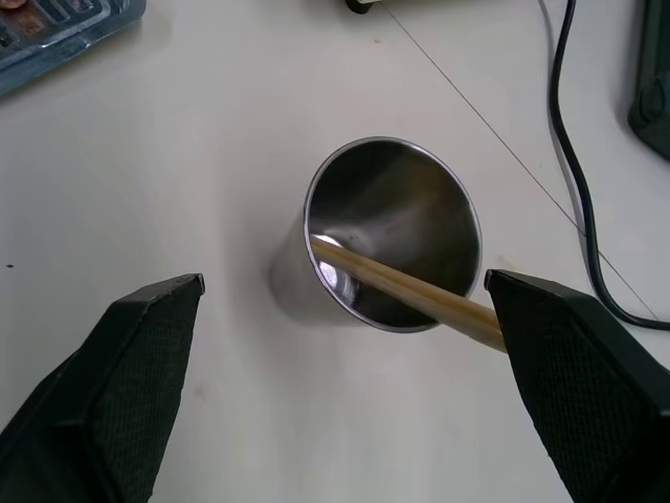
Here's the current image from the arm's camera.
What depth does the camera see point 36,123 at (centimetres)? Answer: Maybe 19.3 cm.
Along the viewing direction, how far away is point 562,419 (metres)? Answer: About 0.072 m.
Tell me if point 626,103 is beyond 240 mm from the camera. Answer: yes
